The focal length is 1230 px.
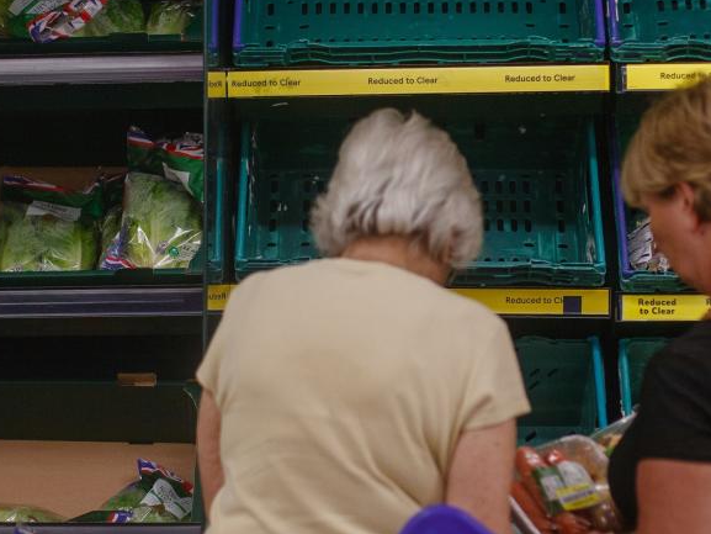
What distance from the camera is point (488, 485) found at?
1.56m

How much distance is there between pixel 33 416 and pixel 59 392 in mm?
111

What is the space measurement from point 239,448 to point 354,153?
0.45m

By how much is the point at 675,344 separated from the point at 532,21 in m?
1.60

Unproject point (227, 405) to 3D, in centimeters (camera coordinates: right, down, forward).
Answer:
(-17, 19, 165)

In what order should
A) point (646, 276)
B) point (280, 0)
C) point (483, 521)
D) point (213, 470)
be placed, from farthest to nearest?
1. point (280, 0)
2. point (646, 276)
3. point (213, 470)
4. point (483, 521)

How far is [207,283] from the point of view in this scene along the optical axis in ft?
8.45

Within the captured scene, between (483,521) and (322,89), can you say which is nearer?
(483,521)

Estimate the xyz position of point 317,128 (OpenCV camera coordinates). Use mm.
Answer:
(-91, -331, 2989)

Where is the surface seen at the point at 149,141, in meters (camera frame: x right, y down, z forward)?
(-0.50, -0.30, 3.03)

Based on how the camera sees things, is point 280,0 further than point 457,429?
Yes

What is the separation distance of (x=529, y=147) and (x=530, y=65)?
42cm

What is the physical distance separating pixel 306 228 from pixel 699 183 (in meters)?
1.48

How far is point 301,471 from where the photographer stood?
1554 millimetres

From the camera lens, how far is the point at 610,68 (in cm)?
260

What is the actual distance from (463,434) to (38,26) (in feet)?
5.71

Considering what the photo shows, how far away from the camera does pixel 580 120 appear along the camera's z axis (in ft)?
9.47

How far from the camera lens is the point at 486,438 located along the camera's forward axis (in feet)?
5.12

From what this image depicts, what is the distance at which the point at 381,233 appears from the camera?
5.61 ft

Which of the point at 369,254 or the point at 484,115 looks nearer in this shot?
the point at 369,254

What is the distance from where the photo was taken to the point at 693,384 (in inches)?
58.0

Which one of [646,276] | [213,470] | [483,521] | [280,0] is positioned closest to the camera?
[483,521]

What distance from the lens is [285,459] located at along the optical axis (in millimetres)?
1561
